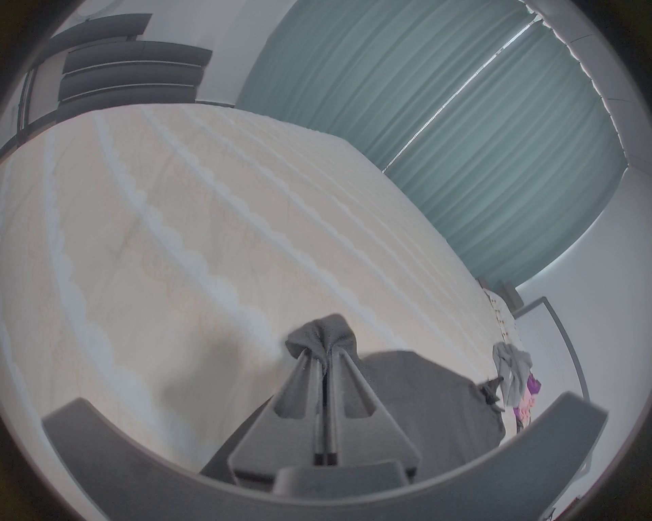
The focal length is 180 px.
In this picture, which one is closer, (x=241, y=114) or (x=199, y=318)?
(x=199, y=318)

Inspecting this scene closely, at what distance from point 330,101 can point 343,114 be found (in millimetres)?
162

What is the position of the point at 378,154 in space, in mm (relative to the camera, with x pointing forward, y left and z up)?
(1216, -414, 826)

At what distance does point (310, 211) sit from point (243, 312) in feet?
0.504

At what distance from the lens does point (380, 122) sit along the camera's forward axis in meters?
1.081

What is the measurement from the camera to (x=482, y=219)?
1107mm

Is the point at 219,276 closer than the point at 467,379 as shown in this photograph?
Yes

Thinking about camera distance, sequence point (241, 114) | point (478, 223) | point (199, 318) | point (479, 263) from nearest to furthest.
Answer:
point (199, 318), point (241, 114), point (478, 223), point (479, 263)

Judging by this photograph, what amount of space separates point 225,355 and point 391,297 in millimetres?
194

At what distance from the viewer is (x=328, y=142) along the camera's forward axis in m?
0.609

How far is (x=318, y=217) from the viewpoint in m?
0.223

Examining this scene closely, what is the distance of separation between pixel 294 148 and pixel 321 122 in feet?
4.188

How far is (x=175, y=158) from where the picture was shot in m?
0.135

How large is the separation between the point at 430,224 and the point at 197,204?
1.104m

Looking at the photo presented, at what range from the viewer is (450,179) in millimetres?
1087

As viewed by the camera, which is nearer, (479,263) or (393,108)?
(393,108)

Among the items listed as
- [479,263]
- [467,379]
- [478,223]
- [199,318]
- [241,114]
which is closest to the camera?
[199,318]

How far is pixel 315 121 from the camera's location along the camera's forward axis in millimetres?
1252

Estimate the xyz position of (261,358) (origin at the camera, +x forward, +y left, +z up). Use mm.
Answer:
(95, 39, -60)

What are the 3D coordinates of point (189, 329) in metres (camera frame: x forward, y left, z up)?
(0.079, 0.076, -0.039)

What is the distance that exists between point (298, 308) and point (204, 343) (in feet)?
0.228

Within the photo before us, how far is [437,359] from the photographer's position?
20.0 centimetres

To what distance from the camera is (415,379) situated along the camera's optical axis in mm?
143
